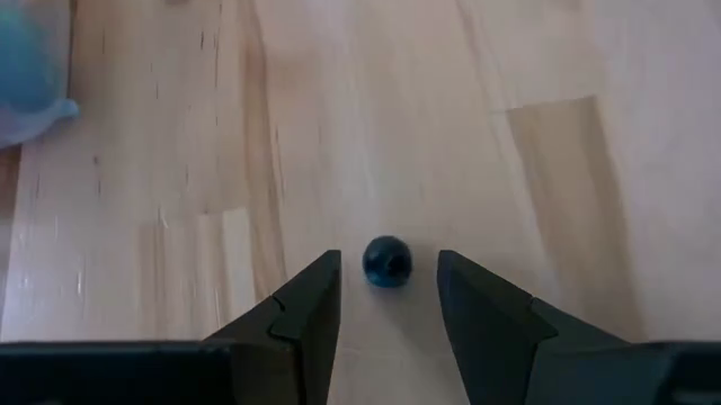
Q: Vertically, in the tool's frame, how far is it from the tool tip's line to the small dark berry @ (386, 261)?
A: 4 mm up
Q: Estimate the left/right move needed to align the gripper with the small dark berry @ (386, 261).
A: 3 mm to the left
